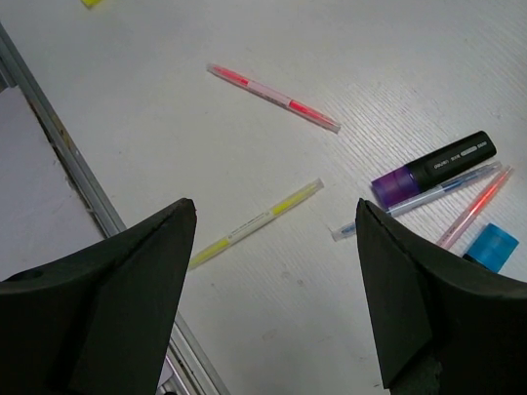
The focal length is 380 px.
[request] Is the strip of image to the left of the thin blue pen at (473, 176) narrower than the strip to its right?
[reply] No
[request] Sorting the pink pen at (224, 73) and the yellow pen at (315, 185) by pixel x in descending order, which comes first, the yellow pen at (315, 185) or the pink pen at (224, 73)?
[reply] The yellow pen
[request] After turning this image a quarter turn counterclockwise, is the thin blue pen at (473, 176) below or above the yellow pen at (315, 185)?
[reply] Above
